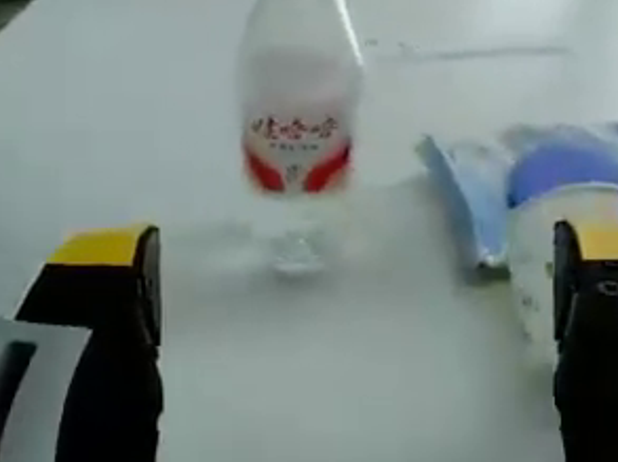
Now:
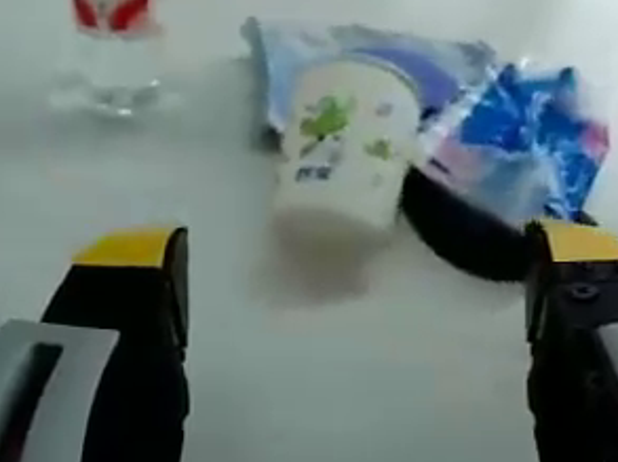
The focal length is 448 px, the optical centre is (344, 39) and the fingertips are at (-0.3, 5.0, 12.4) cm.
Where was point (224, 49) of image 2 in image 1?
[393, 172]
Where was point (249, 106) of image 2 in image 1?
[449, 239]
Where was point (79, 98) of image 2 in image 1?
[251, 256]
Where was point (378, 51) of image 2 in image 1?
[553, 154]
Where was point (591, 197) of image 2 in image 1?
out of view
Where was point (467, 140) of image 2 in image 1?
out of view
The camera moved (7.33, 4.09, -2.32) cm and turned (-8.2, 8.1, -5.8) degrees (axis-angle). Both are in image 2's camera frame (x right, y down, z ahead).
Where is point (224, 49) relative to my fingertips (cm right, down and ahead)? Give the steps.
In image 1: (393, 172)
Lens distortion: small
Corrected for the turn = (393, 172) rotated by (8.2, -8.1, 5.8) degrees = (319, 105)
Parallax in x = 319 - 224 = 95 px
Pixels from centre = 319 - 344 = -25 px
Depth = (focal length × move right - pixels from centre × move ahead) / parallax = (448 × 7.33 - (-25) × (-2.32)) / 95 = (3283.84 - 58) / 95 = 3225.84 / 95 = 34.0 cm
Right of the camera ≈ -9.3 cm
Down from the camera ≈ 0.7 cm
Offset = (right, down, depth) - fingertips = (-9.3, 0.7, 34.0) - (-0.3, 5.0, 12.4) = (-9.0, -4.3, 21.6) cm
If I closed now, would that point be between the fingertips? no
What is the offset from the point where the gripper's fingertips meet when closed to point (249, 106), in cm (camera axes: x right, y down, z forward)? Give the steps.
In image 1: (449, 239)
Lens distortion: significant, but it mostly cancels in the depth
Corrected for the turn = (449, 239) rotated by (8.2, -8.1, 5.8) degrees = (364, 169)
Parallax in x = 364 - 249 = 115 px
Pixels from centre = 364 - 344 = 20 px
Depth = (focal length × move right - pixels from centre × move ahead) / parallax = (448 × 7.33 - 20 × (-2.32)) / 115 = (3283.84 - (-46.4)) / 115 = 3330.24 / 115 = 29.0 cm
Right of the camera = (x - centre x) × depth / focal length = (249 - 344) × 29.0 / 448 = -6.1 cm
Down from the camera = (y - centre y) × depth / focal length = (106 - 39) × 29.0 / 448 = 4.3 cm
Offset = (right, down, depth) - fingertips = (-6.1, 4.3, 29.0) - (-0.3, 5.0, 12.4) = (-5.8, -0.7, 16.6) cm
If I closed now, would that point be between the fingertips? no
